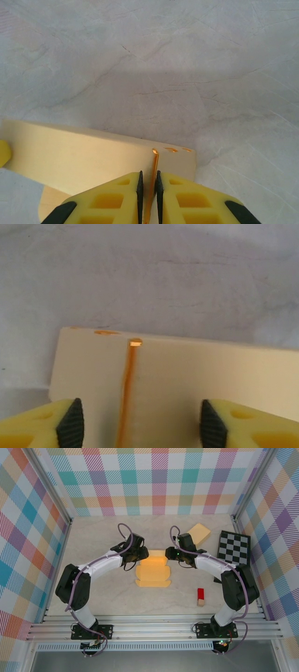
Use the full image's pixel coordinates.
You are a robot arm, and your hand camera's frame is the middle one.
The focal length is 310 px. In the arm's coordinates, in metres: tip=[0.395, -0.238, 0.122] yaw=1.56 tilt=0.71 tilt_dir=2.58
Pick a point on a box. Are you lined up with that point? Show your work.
Box: pixel (244, 380)
Spot straight below the gripper: (141, 415)
Gap right in the image ≈ 0.040 m
Gap up in the image ≈ 0.008 m
Image right, in the arm's axes = (cos(yaw), sin(yaw)) = (cos(1.56), sin(1.56)) = (0.011, 1.000)
Image up, in the arm's axes = (-sin(yaw), cos(yaw)) = (-1.000, 0.011)
Move = gap right * image right + gap up * image up = 0.040 * (0.011, 1.000) + 0.008 * (-1.000, 0.011) = (-0.008, 0.040) m
Target = tip + move = (0.395, -0.238) + (-0.008, 0.040) = (0.387, -0.198) m
Distance to move = sqrt((-0.008)^2 + 0.040^2) = 0.041 m
Lined up (within 0.02 m)? 0.041 >= 0.02, so no
